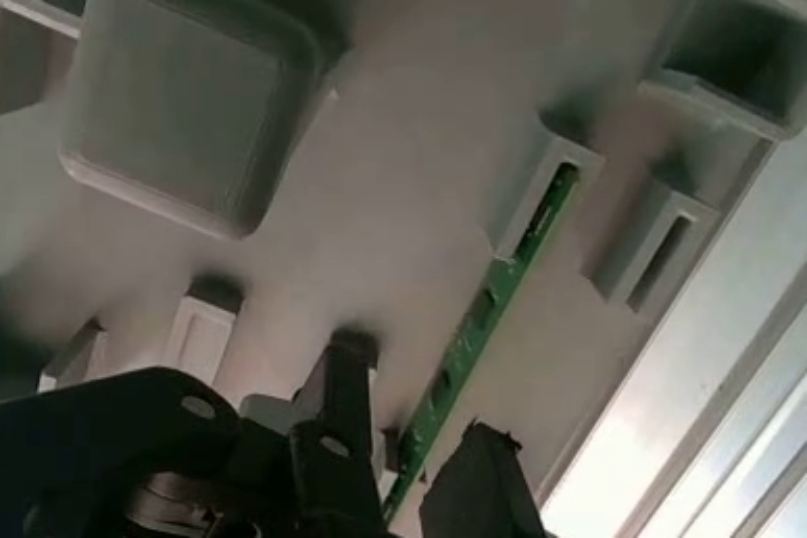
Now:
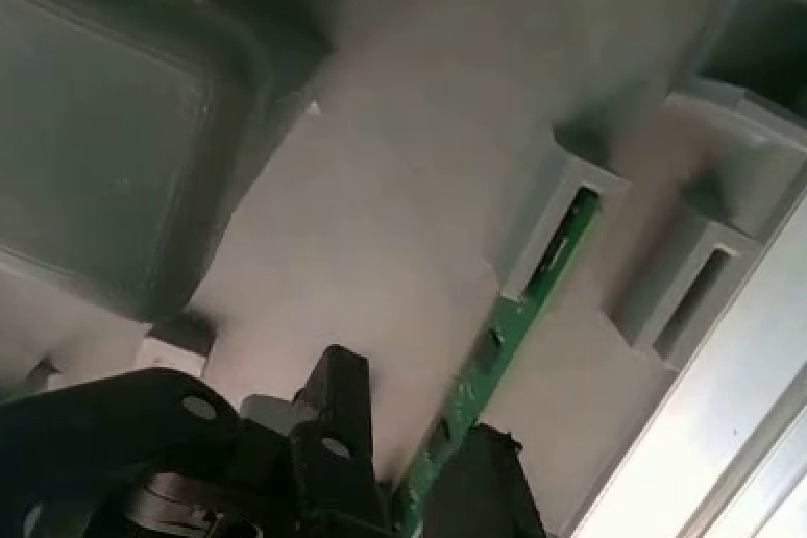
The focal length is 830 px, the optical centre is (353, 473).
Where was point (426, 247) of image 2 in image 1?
[429, 217]
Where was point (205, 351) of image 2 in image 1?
[235, 309]
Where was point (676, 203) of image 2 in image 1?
[645, 176]
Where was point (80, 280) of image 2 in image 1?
[181, 207]
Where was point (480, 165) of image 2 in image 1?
[476, 145]
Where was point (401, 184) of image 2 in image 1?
[408, 161]
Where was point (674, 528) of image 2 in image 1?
[651, 474]
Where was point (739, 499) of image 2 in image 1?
[709, 447]
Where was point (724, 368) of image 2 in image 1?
[693, 326]
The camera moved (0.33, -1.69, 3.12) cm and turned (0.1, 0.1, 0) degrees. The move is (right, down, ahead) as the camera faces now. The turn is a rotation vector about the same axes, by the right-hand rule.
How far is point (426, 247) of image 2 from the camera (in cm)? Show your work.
Match in image 1: (429, 217)
Lens distortion: small
Corrected for the turn = (429, 217) rotated by (-0.1, -0.1, 0) degrees = (427, 219)
Disparity in y = 219 - 247 = -28 px
Pixels from centre = 219 - 473 = -254 px
Depth = (focal length * move down - pixels from centre * move ahead) / disparity = (830 * (-1.69) - (-254) * 3.12) / (-28) = (-1402.7 - (-792.48)) / (-28) = -610.22 / (-28) = 21.8 cm
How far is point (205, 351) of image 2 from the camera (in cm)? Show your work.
Match in image 1: (235, 309)
Lens distortion: small
Corrected for the turn = (235, 309) rotated by (-0.1, -0.1, 0) degrees = (234, 310)
Disparity in y = 310 - 351 = -41 px
Pixels from centre = 310 - 473 = -163 px
Depth = (focal length * move down - pixels from centre * move ahead) / disparity = (830 * (-1.69) - (-163) * 3.12) / (-41) = (-1402.7 - (-508.56)) / (-41) = -894.14 / (-41) = 21.8 cm
